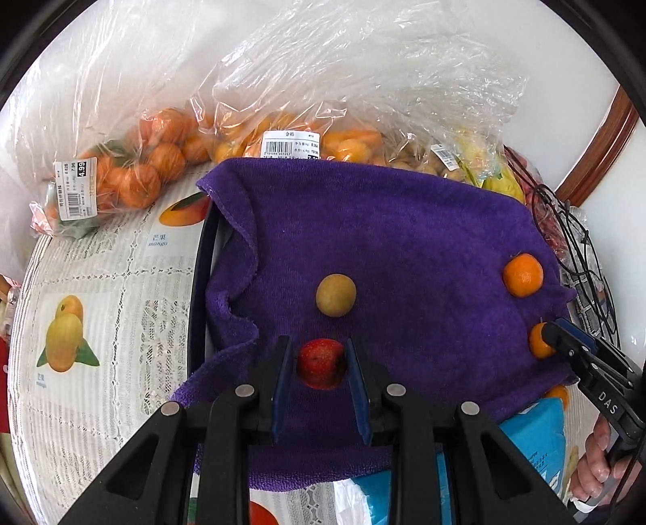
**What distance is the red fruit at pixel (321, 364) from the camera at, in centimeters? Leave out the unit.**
10.7

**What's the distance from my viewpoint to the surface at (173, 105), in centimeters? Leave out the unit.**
16.5

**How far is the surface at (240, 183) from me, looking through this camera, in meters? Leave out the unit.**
0.169

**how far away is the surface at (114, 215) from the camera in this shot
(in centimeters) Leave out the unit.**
17.2

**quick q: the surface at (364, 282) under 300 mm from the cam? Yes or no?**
Yes.

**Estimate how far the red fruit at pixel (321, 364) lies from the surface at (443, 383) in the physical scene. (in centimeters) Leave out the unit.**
9.7

